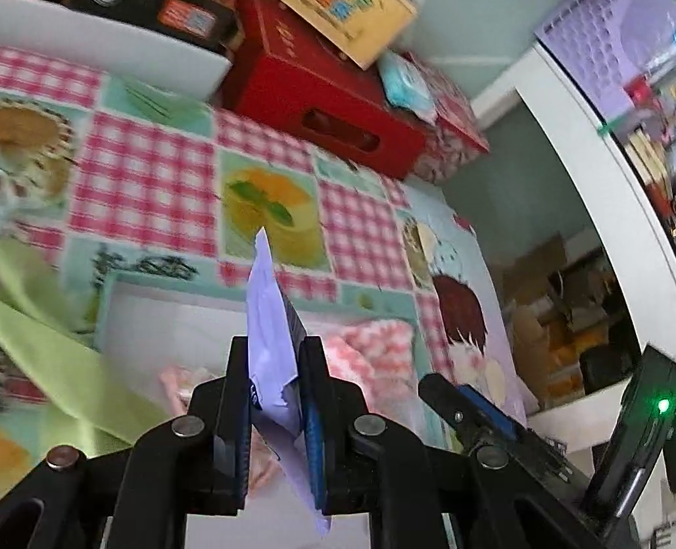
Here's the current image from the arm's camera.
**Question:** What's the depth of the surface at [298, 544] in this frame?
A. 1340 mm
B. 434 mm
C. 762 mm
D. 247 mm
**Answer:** D. 247 mm

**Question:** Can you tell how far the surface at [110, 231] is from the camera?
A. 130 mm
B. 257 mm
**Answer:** B. 257 mm

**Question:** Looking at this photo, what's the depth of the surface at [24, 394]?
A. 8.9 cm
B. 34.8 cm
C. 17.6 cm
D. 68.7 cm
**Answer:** C. 17.6 cm

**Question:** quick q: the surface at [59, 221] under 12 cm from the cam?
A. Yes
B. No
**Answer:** B. No

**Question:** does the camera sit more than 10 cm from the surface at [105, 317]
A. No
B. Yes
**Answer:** B. Yes

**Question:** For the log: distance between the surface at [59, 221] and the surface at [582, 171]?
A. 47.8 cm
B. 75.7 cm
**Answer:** B. 75.7 cm

